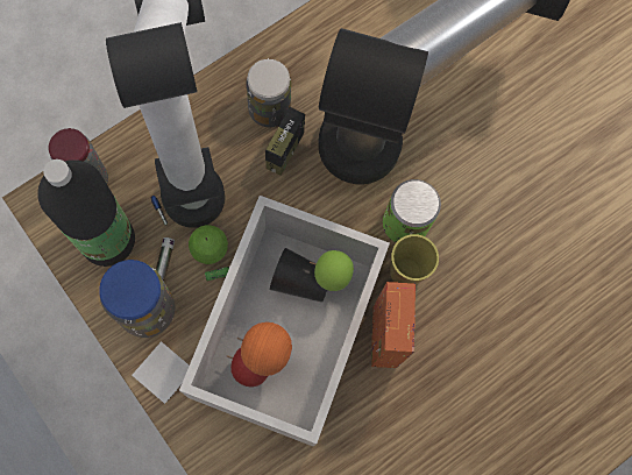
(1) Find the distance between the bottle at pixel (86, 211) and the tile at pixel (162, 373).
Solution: 1.0 feet
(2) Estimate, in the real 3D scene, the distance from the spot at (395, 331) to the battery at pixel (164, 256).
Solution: 1.3 feet
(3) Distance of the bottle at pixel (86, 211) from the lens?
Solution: 3.5 feet
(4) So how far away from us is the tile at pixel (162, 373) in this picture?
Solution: 4.1 feet
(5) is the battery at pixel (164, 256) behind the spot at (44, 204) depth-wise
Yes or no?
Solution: yes
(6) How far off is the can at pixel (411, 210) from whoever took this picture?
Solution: 4.0 feet
